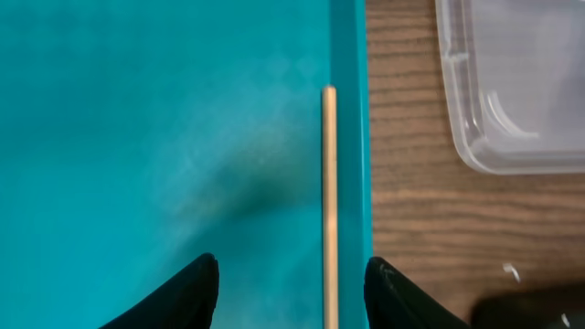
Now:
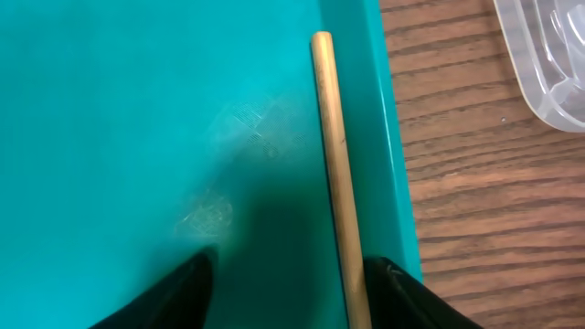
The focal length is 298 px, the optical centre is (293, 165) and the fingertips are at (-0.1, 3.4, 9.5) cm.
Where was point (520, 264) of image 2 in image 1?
[441, 254]
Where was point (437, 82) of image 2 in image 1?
[402, 128]
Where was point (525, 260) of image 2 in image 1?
[444, 251]
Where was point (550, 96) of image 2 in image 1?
[468, 148]
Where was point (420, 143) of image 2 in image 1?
[385, 167]
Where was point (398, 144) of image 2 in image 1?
[368, 164]
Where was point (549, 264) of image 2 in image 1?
[459, 256]
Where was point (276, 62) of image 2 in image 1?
[296, 101]
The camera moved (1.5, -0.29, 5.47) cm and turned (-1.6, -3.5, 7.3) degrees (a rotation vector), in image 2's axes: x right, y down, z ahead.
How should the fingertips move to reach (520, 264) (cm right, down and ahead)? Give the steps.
Same point in image 1: (441, 254)
Lens distortion: small
Corrected for the turn = (441, 254) rotated by (1.6, 3.5, -7.3) degrees = (473, 227)
Parallax in x = 473 - 520 = -47 px
Pixels from centre = 473 - 293 = 180 px
Depth = (focal length * move right - pixels from centre * move ahead) / parallax = (298 * 1.5 - 180 * 5.47) / (-47) = (447 - 984.6) / (-47) = -537.6 / (-47) = 11.4 cm
Right of the camera: about 8.8 cm
Down from the camera: about 3.9 cm
From the fingertips = (right, down, depth) - fingertips = (8.8, 3.9, 11.4) - (-0.1, 3.4, 9.5) = (8.9, 0.5, 1.9) cm
Between the fingers? no
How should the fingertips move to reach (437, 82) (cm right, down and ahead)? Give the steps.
Same point in image 1: (402, 128)
Lens distortion: small
Corrected for the turn = (402, 128) rotated by (1.6, 3.5, -7.3) degrees = (417, 103)
Parallax in y = 103 - 82 = 21 px
Pixels from centre = 103 - 165 = -62 px
Depth = (focal length * move down - pixels from centre * move ahead) / parallax = (298 * (-0.29) - (-62) * 5.47) / 21 = (-86.42 - (-339.14)) / 21 = 252.72 / 21 = 12.0 cm
Right of the camera = (x - centre x) * depth / focal length = (437 - 293) * 12.0 / 298 = 5.8 cm
Down from the camera = (y - centre y) * depth / focal length = (82 - 165) * 12.0 / 298 = -3.3 cm
From the fingertips = (right, down, depth) - fingertips = (5.8, -3.3, 12.0) - (-0.1, 3.4, 9.5) = (5.9, -6.7, 2.5) cm
Between the fingers? no
